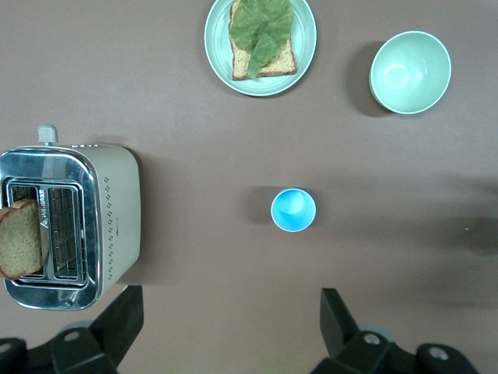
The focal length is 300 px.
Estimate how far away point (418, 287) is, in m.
0.631
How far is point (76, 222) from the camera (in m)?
0.439
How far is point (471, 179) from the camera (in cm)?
59.0
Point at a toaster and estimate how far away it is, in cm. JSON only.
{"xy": [83, 185], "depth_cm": 42.6}
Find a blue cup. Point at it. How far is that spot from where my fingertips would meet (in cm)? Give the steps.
Where the fingertips would meet: at (232, 304), depth ≈ 16.4 cm
Blue cup: at (292, 206), depth ≈ 59.6 cm
Forward = object depth - fingertip depth = 59.6 - 16.4 = 43.2 cm
Right of the fingertips ≈ 9.2 cm
Down from the fingertips ≈ -3.0 cm
Distance = sqrt(forward^2 + right^2 + down^2) = sqrt(43.2^2 + 9.2^2 + (-3.0)^2) = 44.3 cm
